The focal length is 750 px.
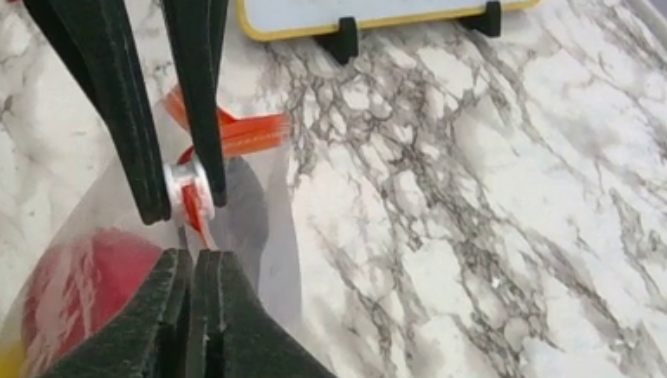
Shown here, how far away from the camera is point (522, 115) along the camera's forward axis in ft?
2.061

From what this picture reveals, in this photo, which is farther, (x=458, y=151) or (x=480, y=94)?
(x=480, y=94)

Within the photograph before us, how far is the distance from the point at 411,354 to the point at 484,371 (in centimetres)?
4.6

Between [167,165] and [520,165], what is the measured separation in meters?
0.460

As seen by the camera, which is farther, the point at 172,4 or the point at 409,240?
the point at 409,240

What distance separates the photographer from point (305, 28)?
0.573 m

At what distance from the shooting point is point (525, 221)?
557 mm

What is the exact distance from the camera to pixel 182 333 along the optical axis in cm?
10.2

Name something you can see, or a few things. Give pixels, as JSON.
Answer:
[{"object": "red round fruit", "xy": [82, 278]}]

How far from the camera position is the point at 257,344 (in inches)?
3.66

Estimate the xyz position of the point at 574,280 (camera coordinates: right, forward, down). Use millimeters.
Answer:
(161, 537, 61)

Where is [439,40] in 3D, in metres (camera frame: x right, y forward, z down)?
(0.088, 0.658, -0.127)

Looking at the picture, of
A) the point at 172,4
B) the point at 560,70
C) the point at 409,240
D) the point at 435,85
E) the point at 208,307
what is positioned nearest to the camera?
the point at 208,307

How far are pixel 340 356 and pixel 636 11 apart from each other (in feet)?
1.717

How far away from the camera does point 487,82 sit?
25.23 inches

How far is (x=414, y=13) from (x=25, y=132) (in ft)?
1.066

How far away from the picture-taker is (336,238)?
0.497 meters

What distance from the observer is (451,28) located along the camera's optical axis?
671mm
